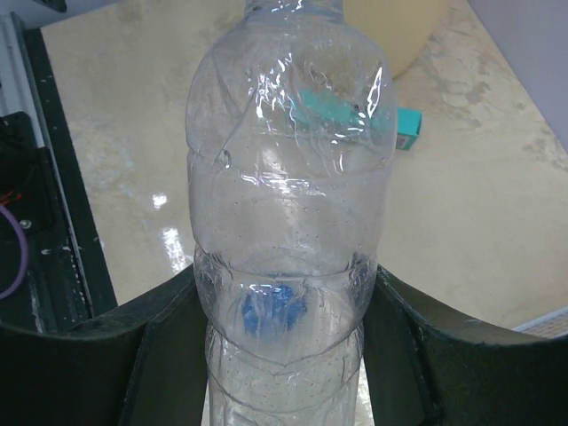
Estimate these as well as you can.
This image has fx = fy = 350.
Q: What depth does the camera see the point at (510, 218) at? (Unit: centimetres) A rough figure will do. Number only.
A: 51
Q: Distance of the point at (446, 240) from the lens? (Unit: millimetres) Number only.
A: 502
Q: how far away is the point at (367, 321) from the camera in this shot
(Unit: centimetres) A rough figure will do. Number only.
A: 11
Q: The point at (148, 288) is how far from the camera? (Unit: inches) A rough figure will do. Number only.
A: 19
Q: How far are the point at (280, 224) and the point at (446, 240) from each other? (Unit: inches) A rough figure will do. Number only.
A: 19
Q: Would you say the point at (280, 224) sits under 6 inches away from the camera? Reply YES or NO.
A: YES.
